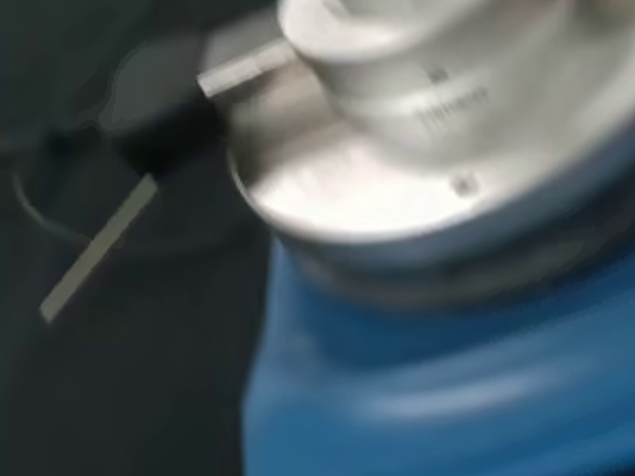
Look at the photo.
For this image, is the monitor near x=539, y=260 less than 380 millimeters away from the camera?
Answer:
monitor not found
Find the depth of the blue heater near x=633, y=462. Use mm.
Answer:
roughly 277 millimeters
